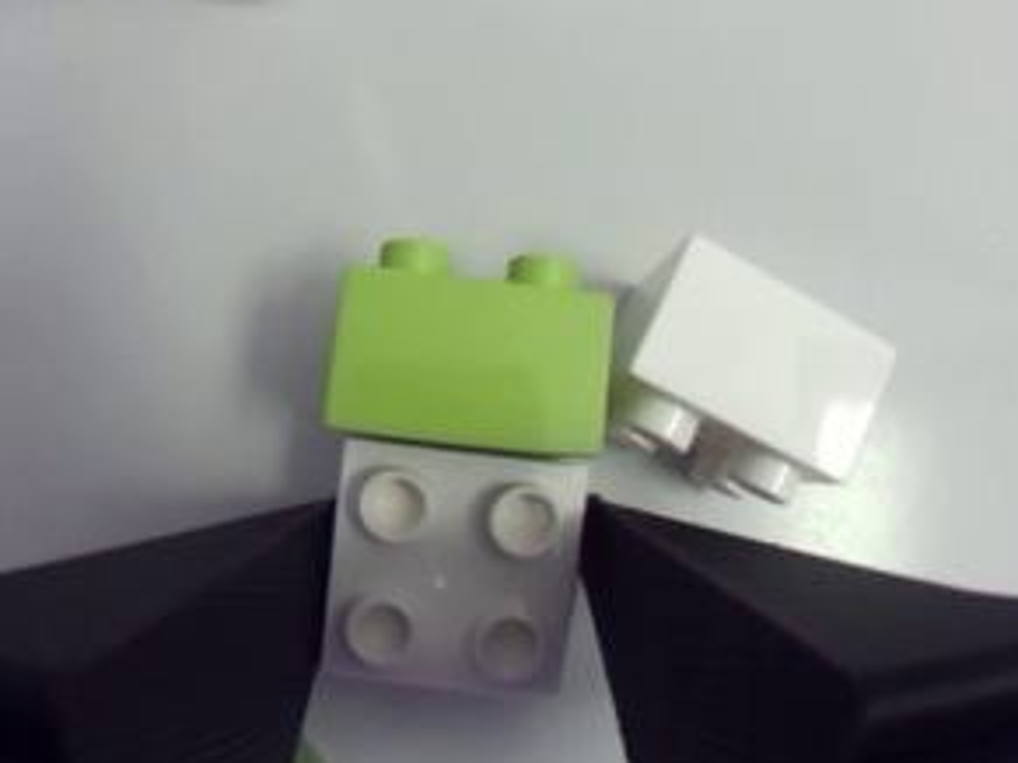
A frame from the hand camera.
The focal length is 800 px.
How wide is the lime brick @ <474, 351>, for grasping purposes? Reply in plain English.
For the lime brick @ <474, 351>, the width is 19 mm.
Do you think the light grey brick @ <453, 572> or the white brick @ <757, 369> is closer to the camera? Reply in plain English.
Comparing the light grey brick @ <453, 572> and the white brick @ <757, 369>, the smaller distance from the camera belongs to the white brick.
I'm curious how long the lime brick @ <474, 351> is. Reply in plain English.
Measured along its longest side, the lime brick @ <474, 351> is about 31 mm.
